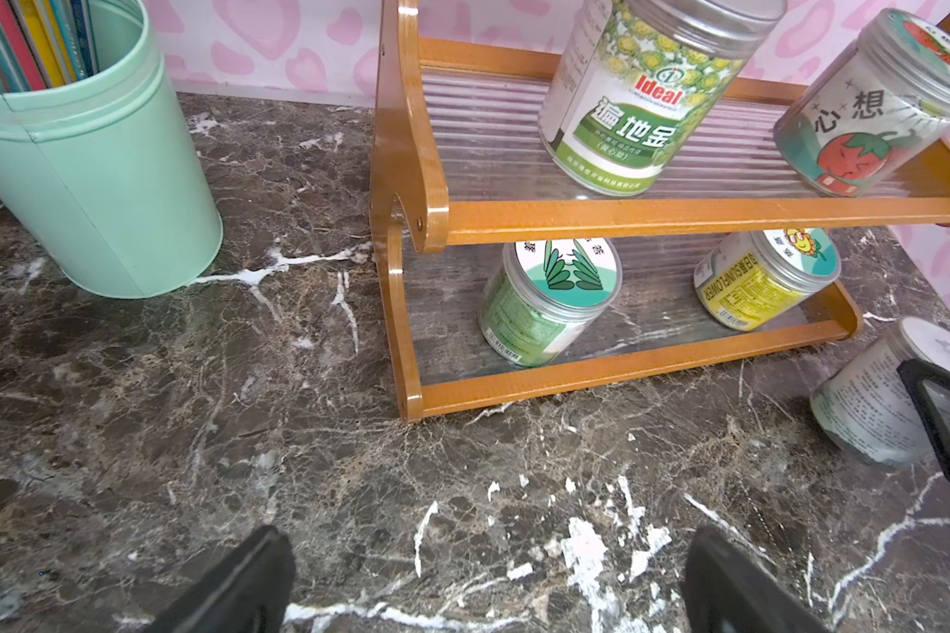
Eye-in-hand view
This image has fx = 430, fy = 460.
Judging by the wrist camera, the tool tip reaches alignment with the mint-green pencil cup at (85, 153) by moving up.
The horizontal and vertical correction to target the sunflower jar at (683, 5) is 8.0 centimetres right and 11.1 centimetres up.
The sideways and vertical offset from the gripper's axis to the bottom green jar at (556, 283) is 4.6 centimetres right and 2.6 centimetres down.
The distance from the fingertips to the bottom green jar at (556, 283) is 19.8 centimetres.
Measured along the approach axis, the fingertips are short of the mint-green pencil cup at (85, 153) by 15.6 centimetres.
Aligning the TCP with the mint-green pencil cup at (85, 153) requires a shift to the left.
